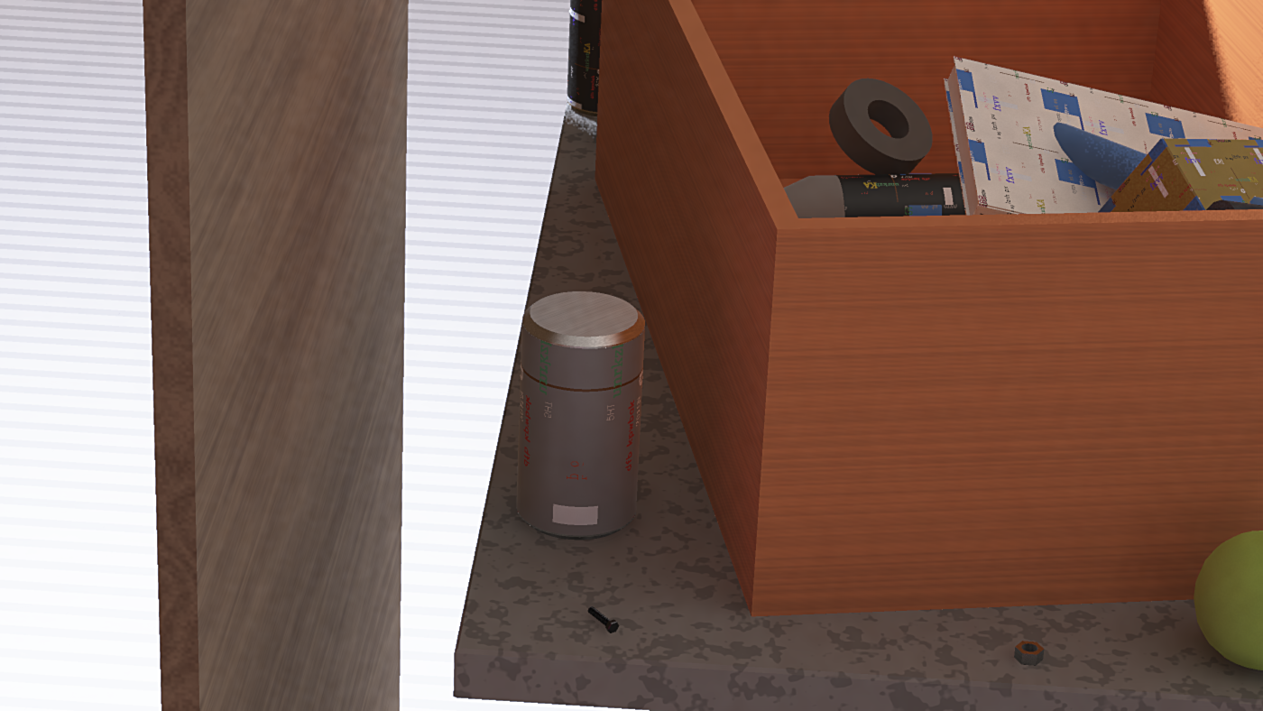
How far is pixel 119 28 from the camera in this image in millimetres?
4613

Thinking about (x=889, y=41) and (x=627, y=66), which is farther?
(x=889, y=41)

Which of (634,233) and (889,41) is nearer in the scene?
(634,233)

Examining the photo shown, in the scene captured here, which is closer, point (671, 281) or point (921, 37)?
point (671, 281)

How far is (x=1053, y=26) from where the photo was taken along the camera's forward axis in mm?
2175

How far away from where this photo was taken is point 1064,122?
6.047ft

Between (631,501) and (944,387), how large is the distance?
0.207m

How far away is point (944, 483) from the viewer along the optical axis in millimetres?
1636

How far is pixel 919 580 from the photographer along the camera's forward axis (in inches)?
65.33

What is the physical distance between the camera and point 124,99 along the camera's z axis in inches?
171.49

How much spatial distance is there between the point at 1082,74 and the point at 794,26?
209 millimetres

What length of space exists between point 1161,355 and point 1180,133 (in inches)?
11.23

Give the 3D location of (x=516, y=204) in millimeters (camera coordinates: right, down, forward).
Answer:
(-148, -195, 4079)

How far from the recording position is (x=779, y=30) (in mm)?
2146

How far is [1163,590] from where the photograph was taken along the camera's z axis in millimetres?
1685

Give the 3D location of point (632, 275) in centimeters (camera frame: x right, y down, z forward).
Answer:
(0.1, -5.1, 202.8)

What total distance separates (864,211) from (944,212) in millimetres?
52
